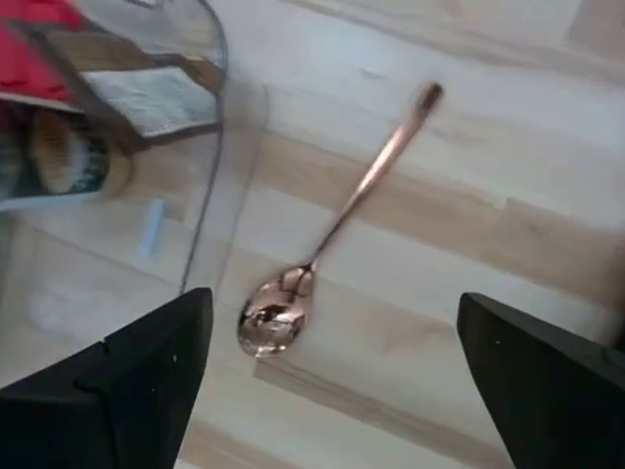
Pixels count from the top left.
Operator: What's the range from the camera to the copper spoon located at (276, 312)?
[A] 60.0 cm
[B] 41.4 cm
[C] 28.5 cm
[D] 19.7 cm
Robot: C
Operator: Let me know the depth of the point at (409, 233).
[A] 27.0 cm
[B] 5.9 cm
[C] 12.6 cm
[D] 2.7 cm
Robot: A
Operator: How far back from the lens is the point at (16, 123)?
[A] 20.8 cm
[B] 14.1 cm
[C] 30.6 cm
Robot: A
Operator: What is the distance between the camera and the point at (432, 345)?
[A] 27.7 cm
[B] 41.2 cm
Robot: A
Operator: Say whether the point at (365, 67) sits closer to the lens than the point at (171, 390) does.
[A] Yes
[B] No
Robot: B
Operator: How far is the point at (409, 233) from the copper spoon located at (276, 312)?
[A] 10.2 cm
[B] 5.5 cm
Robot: A
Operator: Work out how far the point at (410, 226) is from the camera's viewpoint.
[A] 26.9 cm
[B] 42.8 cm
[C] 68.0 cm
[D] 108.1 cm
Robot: A
